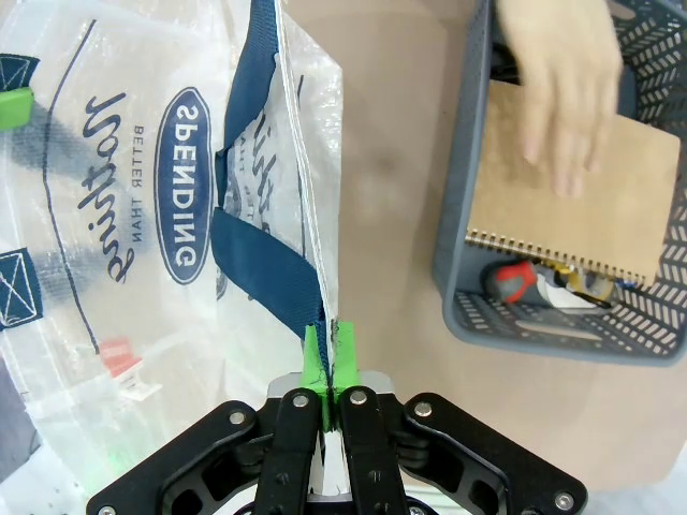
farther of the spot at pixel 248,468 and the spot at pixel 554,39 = spot at pixel 554,39
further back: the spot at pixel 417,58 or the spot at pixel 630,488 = spot at pixel 630,488
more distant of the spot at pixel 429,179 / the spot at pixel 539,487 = spot at pixel 429,179
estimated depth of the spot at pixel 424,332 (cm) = 38
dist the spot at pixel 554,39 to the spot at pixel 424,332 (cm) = 28
